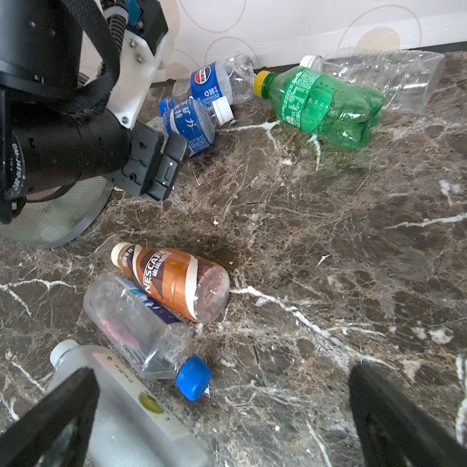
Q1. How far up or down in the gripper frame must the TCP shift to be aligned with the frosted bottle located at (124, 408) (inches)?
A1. down: 6.2 in

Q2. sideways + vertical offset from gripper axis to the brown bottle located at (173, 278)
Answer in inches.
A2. left: 1.8 in and down: 2.6 in

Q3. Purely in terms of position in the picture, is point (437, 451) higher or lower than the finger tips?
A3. lower

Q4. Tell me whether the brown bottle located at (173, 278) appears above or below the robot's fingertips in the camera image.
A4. above

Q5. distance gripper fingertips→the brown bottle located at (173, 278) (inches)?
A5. around 6.6 in

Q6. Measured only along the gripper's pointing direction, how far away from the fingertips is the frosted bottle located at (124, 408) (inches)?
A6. around 3.4 in

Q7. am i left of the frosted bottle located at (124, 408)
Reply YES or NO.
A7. NO

